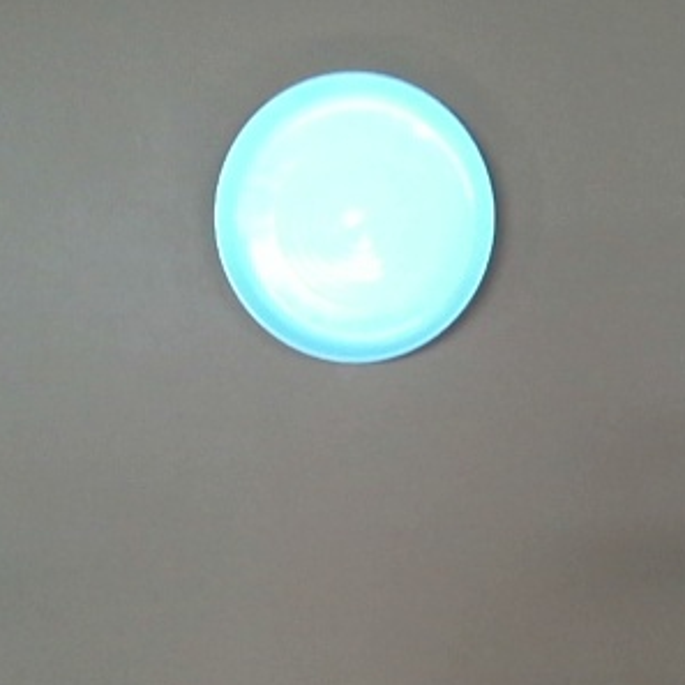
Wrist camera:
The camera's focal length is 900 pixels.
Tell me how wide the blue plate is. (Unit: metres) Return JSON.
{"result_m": 0.186}

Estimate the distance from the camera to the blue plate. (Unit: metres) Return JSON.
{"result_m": 0.597}

